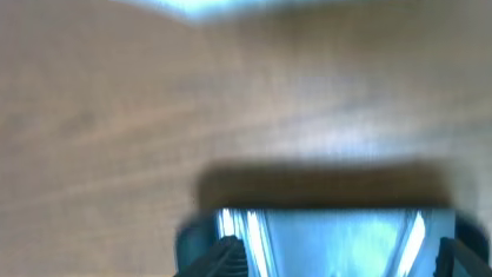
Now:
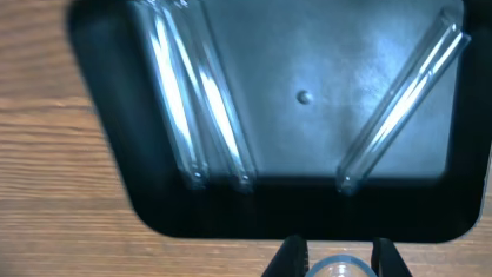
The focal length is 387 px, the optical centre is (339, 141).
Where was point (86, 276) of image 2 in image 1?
out of view
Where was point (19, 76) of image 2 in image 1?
[111, 260]
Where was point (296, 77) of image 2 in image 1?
[331, 266]
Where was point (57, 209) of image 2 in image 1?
out of view
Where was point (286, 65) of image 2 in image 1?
[324, 257]
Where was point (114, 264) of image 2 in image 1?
out of view
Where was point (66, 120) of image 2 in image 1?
out of view
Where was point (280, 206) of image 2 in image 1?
out of view
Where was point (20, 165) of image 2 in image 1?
out of view
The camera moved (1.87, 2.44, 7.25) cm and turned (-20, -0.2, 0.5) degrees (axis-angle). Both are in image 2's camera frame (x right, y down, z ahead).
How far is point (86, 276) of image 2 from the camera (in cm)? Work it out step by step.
In image 1: out of view, so can't triangulate
Depth by eye ≈ 29.3 cm
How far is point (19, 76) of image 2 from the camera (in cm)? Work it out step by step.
In image 1: (111, 260)
Lens distortion: small
Without the rotation = (111, 260) rotated by (20, 0.2, -0.5) degrees = (123, 123)
Parallax in x = 123 - 19 = 104 px
Pixels from centre = 123 - 339 = -216 px
Depth = (focal length · move right - pixels from centre · move ahead) / parallax = (387 · 1.87 - (-216) · 7.25) / 104 = (723.69 - (-1566)) / 104 = 2289.69 / 104 = 22.0 cm
